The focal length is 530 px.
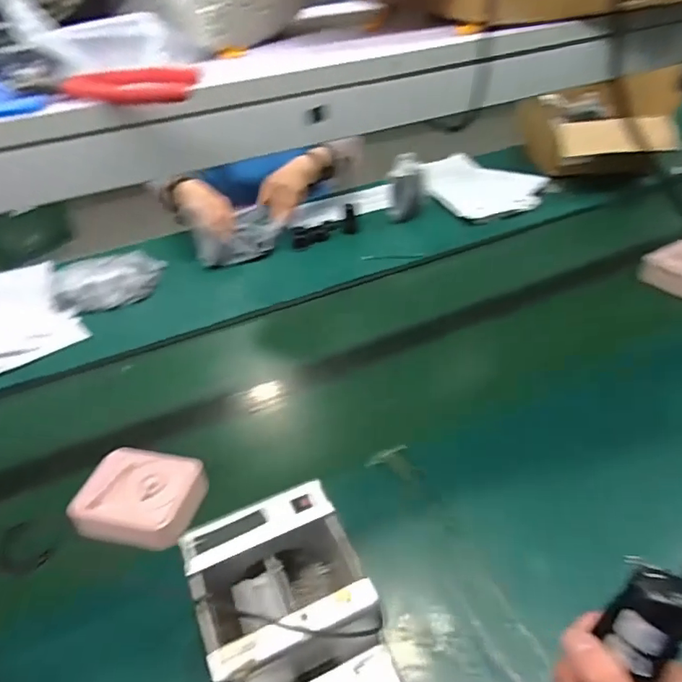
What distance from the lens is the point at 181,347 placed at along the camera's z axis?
932 millimetres

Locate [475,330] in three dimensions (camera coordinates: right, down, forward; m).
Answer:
(0.218, -0.017, 0.864)

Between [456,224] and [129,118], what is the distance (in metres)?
0.926

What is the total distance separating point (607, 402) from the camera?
0.692m

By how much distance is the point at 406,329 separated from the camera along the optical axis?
923 mm

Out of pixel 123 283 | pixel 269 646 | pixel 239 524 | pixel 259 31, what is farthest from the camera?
pixel 123 283

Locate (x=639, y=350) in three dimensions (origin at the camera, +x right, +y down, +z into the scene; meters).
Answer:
(0.373, 0.012, 0.666)

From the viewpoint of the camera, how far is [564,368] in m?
0.753

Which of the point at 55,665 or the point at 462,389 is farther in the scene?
the point at 462,389

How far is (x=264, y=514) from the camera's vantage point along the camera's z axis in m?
0.451

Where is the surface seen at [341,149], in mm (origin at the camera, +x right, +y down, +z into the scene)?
(1, -444, 1234)

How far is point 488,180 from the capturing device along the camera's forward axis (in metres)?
1.288

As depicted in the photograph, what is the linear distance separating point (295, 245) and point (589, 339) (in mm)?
621

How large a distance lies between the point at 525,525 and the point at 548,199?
2.489ft

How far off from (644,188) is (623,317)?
2.322 ft

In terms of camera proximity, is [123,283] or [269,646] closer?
[269,646]

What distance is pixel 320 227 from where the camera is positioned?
1.168 metres

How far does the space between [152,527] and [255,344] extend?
42.7cm

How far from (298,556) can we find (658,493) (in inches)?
17.03

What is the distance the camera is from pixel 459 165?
1368 mm

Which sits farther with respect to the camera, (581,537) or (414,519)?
(581,537)

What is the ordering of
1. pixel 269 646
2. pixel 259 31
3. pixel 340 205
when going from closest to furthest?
pixel 269 646, pixel 259 31, pixel 340 205

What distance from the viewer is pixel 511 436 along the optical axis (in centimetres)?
79.3
